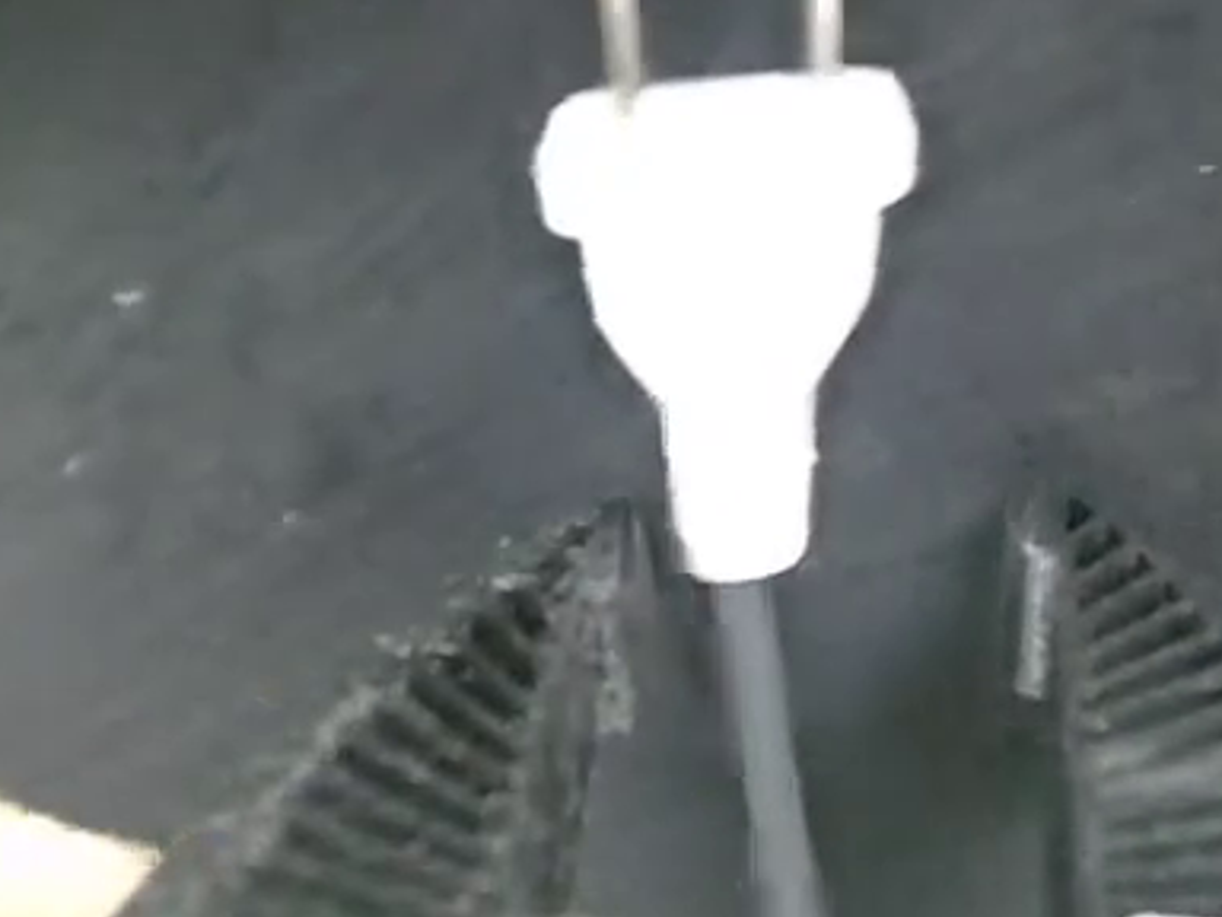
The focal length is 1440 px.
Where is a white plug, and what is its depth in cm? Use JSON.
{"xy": [717, 202], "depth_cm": 10.3}
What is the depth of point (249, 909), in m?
0.08
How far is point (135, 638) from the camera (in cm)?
12.3
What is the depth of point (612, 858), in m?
0.14
